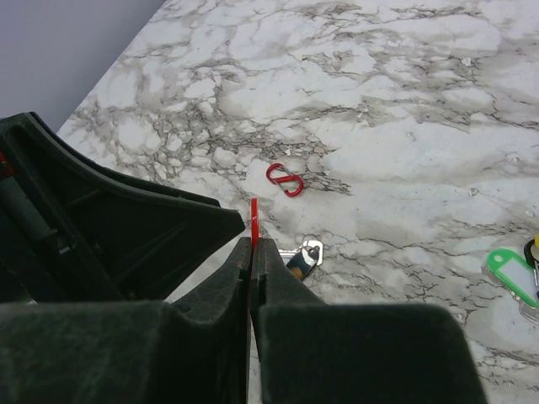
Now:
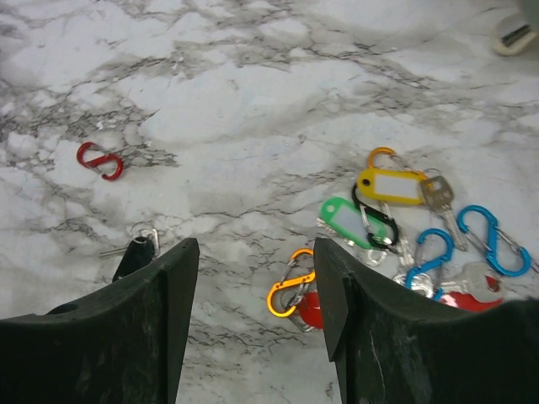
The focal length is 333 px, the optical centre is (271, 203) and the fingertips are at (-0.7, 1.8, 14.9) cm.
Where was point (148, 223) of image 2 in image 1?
[316, 236]
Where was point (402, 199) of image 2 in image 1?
out of view
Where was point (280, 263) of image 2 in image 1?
[437, 298]
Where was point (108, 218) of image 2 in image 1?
[282, 225]
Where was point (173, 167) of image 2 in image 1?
[346, 195]
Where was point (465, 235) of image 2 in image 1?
out of view
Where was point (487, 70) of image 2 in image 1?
out of view
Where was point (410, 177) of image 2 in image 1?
out of view
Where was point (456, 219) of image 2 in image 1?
out of view
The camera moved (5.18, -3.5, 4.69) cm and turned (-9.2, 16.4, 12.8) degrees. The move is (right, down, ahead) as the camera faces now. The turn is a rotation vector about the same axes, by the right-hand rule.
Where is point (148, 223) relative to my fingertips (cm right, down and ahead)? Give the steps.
In image 1: (316, 236)
Lens distortion: small
With the camera's turn undone = (316, 236) rotated by (9.2, -16.4, -12.8) degrees = (221, 182)
Shift in x = 221 − 148 = 73 px
Pixels from centre = 221 − 271 = -50 px
Depth = (focal length × move right − pixels from centre × move ahead) ÷ shift = (333 × 5.18 − (-50) × 4.69) ÷ 73 = (1724.94 − (-234.5)) ÷ 73 = 1959.44 ÷ 73 = 26.8 cm
Right of the camera = (x − centre x) × depth ÷ focal length = (148 − 271) × 26.8 ÷ 333 = -9.9 cm
Down from the camera = (y − centre y) × depth ÷ focal length = (223 − 203) × 26.8 ÷ 333 = 1.6 cm
Offset = (right, down, depth) − fingertips = (-9.9, 1.6, 26.8) − (-0.7, 1.8, 14.9) = (-9.2, -0.2, 11.9) cm
Between the fingers? no
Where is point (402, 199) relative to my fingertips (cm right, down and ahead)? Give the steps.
In image 1: out of view, so can't triangulate
Estimated depth ≈ 22.3 cm
Right of the camera = (x − centre x) × depth ÷ focal length = (402 − 271) × 22.3 ÷ 333 = 8.8 cm
Down from the camera = (y − centre y) × depth ÷ focal length = (199 − 203) × 22.3 ÷ 333 = -0.3 cm
Offset = (right, down, depth) − fingertips = (8.8, -0.3, 22.3) − (-0.7, 1.8, 14.9) = (9.5, -2.1, 7.4) cm
Between the fingers? no
